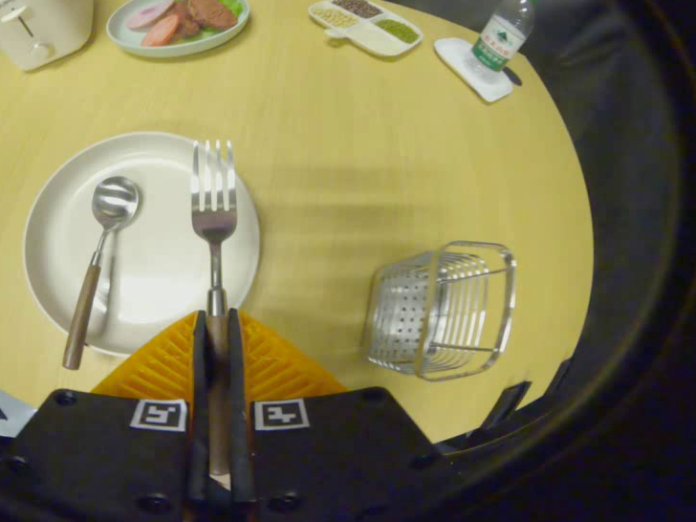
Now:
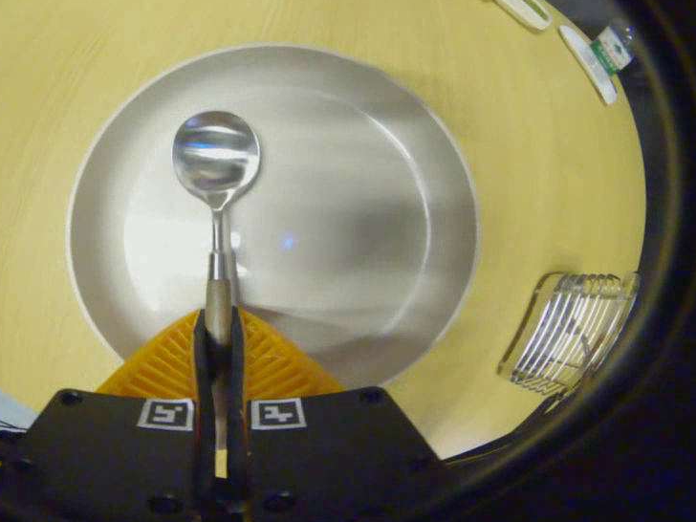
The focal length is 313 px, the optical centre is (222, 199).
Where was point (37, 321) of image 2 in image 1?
[11, 310]
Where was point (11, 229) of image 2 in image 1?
out of view
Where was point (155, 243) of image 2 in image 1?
[76, 253]
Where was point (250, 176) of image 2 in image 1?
[132, 213]
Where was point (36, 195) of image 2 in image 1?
[11, 231]
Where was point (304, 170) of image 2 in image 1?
[156, 206]
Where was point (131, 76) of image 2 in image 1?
[65, 154]
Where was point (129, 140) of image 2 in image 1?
[60, 195]
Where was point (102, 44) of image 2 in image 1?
[48, 132]
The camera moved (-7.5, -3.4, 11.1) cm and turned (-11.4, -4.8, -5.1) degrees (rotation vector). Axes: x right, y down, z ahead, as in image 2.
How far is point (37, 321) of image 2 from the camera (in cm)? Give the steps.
Same point in image 1: (11, 310)
Lens distortion: too large to triangulate
Depth ≈ 16.3 cm
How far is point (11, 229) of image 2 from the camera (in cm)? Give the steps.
Same point in image 1: out of view, so can't triangulate
Depth ≈ 17.9 cm
